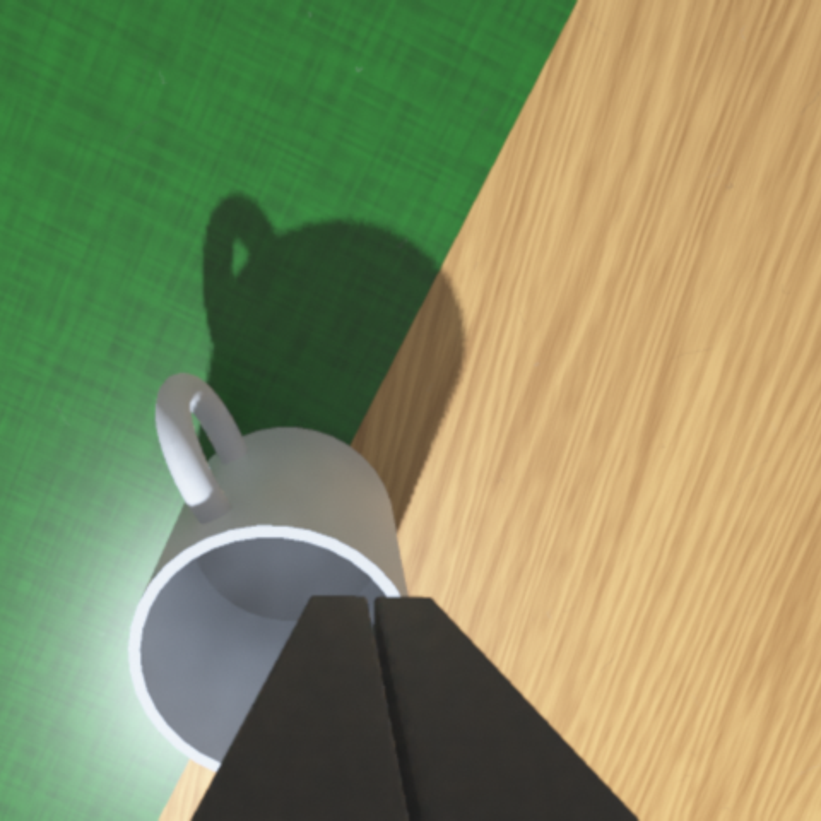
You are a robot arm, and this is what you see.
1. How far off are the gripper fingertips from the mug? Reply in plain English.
The mug is 20.0 cm away.
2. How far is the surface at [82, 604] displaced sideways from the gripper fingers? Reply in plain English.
I'd say 9.4 cm to the left.
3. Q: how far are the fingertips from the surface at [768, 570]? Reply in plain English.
Looks like 25.4 cm.
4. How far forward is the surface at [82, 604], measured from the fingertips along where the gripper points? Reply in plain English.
18.8 cm ahead.
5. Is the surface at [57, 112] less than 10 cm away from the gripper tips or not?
no
